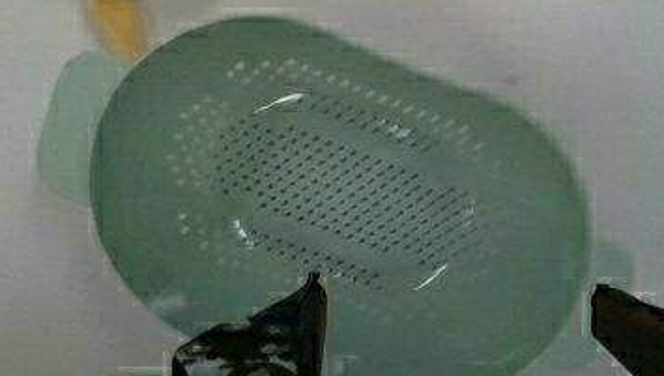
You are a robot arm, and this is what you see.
Seen from the camera, the point at (12, 83) lies at a depth of 373mm.
From the lens, the point at (663, 225) is about 342mm away.
Measured from the camera, the point at (655, 113) is 349mm away.
